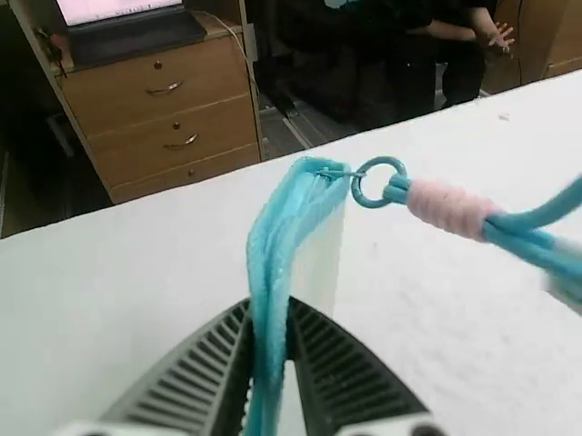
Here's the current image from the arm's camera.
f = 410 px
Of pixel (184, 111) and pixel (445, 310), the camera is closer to pixel (445, 310).
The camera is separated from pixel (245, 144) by 171.3 centimetres.
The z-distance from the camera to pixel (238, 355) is 10.7 centimetres.
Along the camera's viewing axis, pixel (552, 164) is 62.5 centimetres out.
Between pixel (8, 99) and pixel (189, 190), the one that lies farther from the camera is pixel (8, 99).
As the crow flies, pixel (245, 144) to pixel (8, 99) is 121.7 centimetres.
